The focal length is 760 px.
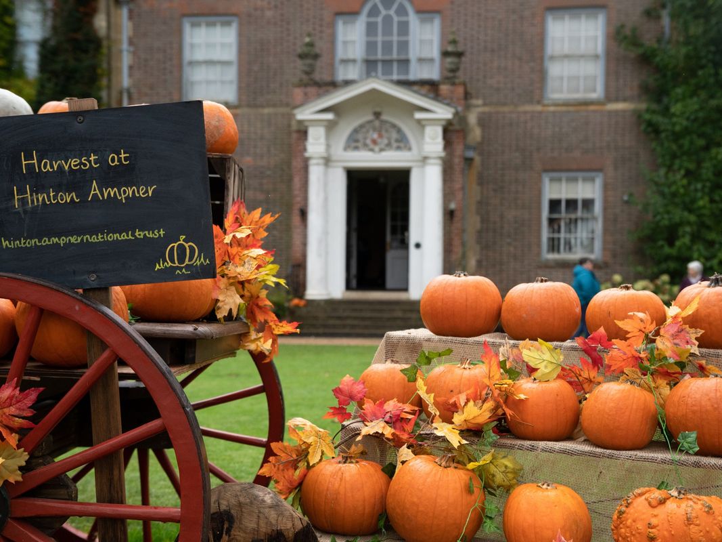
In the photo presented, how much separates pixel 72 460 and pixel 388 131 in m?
12.6

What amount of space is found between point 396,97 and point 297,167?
224 centimetres

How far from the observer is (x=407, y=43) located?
15.2 m

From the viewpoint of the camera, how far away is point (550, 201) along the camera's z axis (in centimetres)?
1502

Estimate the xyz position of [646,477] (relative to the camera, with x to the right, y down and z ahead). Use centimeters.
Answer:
(101, 73, 268)

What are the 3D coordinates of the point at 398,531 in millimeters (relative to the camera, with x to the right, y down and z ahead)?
(139, 973, 2849)

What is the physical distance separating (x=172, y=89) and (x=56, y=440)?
13791 millimetres

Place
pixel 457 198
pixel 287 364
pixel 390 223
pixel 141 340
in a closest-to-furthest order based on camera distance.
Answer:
pixel 141 340 → pixel 287 364 → pixel 457 198 → pixel 390 223

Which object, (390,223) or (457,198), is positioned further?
(390,223)

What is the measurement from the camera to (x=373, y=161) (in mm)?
14312

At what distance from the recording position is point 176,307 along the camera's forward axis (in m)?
2.67

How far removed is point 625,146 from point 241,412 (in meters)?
10.9

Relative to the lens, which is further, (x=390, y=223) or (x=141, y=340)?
(x=390, y=223)

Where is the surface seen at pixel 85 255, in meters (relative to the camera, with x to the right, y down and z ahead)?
(-0.82, -0.05, 2.28)

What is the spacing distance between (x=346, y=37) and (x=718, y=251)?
8151 millimetres

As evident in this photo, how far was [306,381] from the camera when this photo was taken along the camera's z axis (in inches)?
307

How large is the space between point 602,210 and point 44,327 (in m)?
13.8

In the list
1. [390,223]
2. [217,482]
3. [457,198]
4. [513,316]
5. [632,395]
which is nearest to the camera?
[632,395]

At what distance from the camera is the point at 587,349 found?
3064 millimetres

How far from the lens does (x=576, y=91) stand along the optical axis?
14920mm

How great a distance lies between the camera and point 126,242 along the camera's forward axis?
7.56 feet

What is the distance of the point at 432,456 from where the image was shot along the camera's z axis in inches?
114
